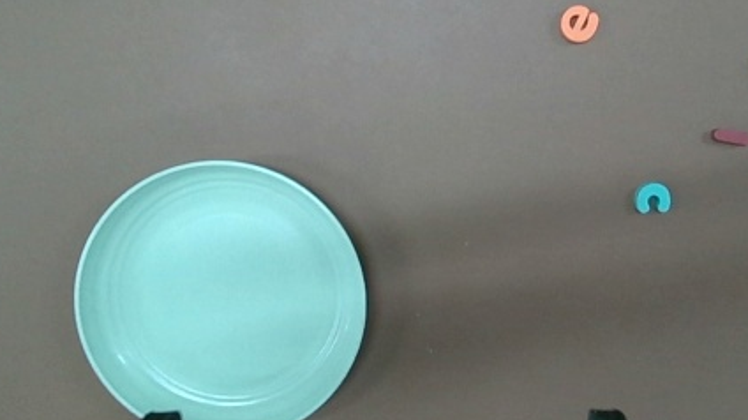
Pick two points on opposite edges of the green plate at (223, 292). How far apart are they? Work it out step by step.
True size ≈ 19.5 cm
Edge pixels: (90, 235), (349, 365)
Size in the image = √((349 - 90)² + (365 - 235)²) = 290 px
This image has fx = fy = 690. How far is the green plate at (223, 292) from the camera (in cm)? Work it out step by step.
Distance from the camera = focal length · true size / size in the image = 690 · 19.5 / 290 = 46.4 cm
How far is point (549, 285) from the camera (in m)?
0.50
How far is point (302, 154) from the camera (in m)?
0.48
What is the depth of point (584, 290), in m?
0.50
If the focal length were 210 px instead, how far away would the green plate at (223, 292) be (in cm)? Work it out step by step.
Distance from the camera = focal length · true size / size in the image = 210 · 19.5 / 290 = 14.1 cm
